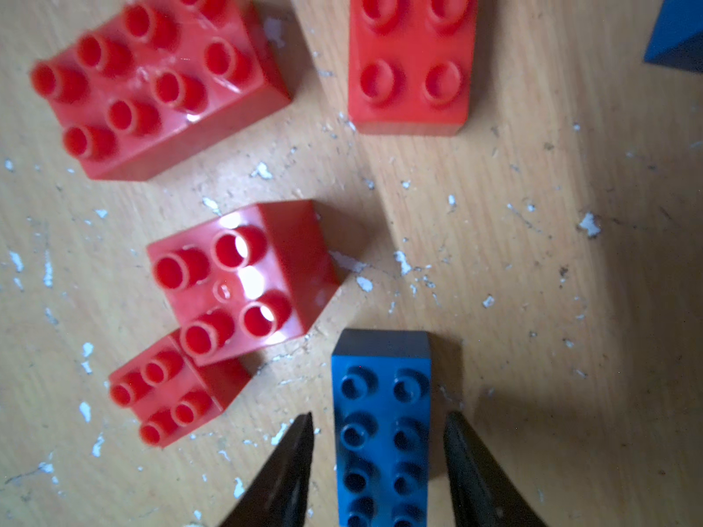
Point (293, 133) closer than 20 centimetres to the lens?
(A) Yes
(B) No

(A) Yes

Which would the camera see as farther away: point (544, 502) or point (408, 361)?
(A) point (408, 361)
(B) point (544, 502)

(B) point (544, 502)

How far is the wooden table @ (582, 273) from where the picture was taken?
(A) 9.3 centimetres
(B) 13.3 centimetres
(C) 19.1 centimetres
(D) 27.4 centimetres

(A) 9.3 centimetres

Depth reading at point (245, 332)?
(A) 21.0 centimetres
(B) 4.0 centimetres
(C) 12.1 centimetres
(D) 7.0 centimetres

(D) 7.0 centimetres

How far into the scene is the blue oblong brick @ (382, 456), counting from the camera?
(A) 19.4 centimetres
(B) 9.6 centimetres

(B) 9.6 centimetres

